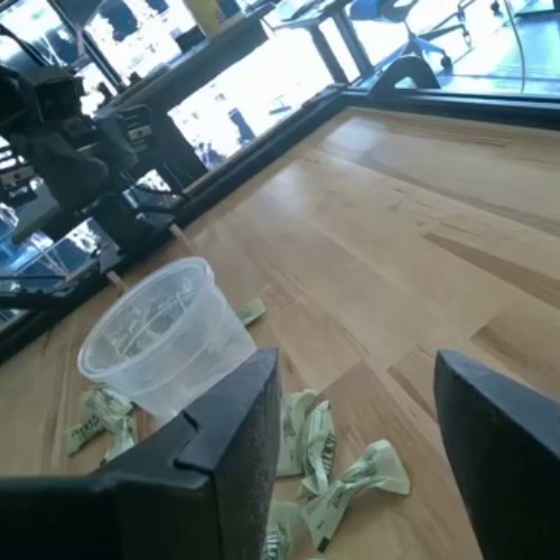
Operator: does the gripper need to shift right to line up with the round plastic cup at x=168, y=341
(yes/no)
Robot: No.
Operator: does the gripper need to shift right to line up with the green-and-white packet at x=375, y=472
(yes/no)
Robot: Yes.
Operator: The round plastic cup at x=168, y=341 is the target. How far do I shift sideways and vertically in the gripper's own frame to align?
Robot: 92mm to the left / 76mm down.
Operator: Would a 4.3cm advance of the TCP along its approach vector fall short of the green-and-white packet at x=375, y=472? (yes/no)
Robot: Yes.
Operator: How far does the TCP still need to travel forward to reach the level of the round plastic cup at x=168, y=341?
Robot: About 160mm.
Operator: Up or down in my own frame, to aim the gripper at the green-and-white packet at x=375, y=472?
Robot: Down.
